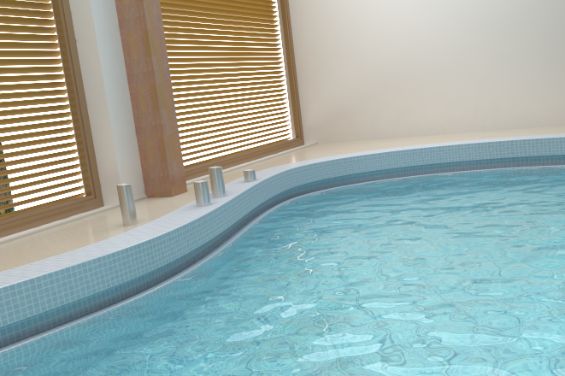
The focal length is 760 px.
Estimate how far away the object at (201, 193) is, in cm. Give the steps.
Endpoints: (200, 180), (203, 205)
Real size ≈ 20.7 cm
Size in the image = √((203 - 200)² + (205 - 180)²) = 25 px
Depth = focal length × real size / size in the image = 760 × 20.7 / 25 = 629.3 cm
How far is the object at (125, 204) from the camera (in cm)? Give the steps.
Endpoints: (123, 183), (130, 225)
Real size ≈ 33.3 cm
Size in the image = √((130 - 123)² + (225 - 183)²) = 43 px
Depth = focal length × real size / size in the image = 760 × 33.3 / 43 = 588.6 cm
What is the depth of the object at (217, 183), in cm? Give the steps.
Endpoints: (214, 166), (219, 197)
Real size ≈ 26.8 cm
Size in the image = √((219 - 214)² + (197 - 166)²) = 31 px
Depth = focal length × real size / size in the image = 760 × 26.8 / 31 = 657.0 cm
